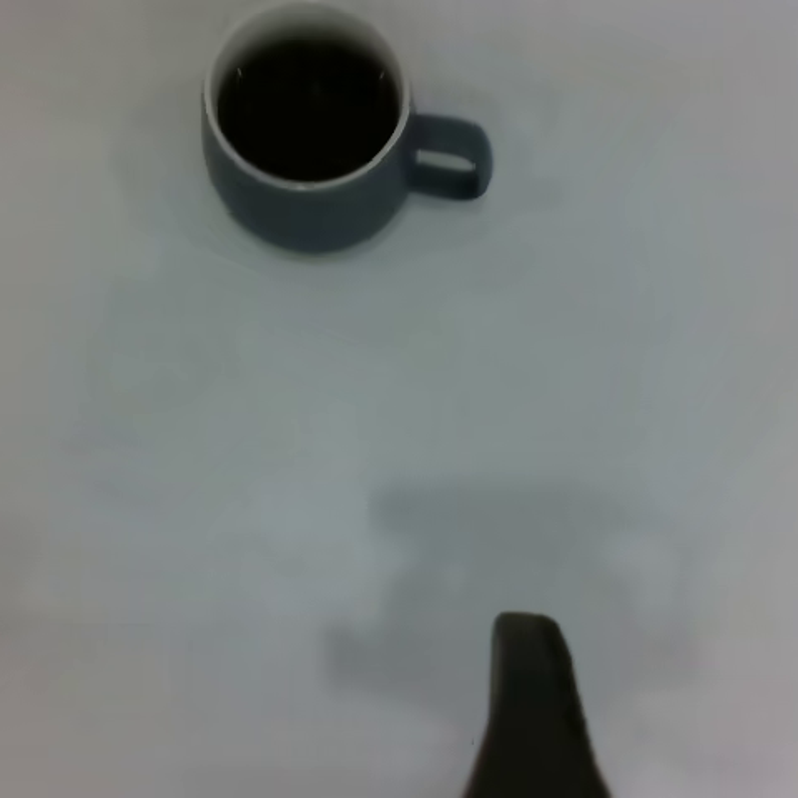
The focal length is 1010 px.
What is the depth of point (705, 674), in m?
0.447
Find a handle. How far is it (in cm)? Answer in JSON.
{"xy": [436, 133], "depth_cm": 45.8}
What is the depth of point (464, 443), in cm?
45.3
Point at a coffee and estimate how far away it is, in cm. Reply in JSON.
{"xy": [306, 107], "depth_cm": 43.8}
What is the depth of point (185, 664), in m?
0.433
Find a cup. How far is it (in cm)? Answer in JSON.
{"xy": [325, 211], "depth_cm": 41.3}
